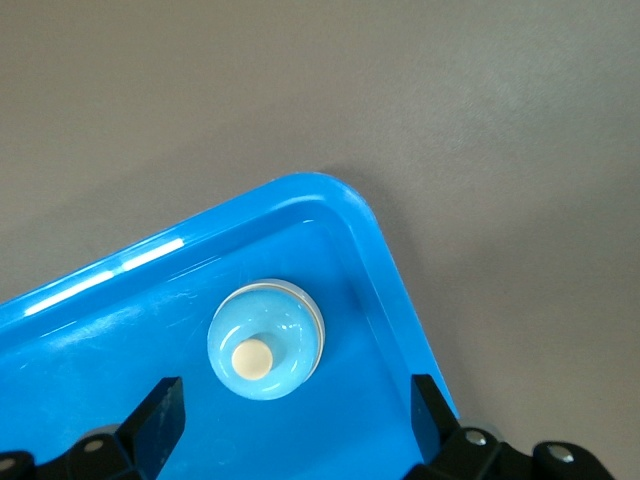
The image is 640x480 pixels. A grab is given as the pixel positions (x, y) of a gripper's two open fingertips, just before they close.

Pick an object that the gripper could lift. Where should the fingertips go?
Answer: [[194, 331], [345, 336]]

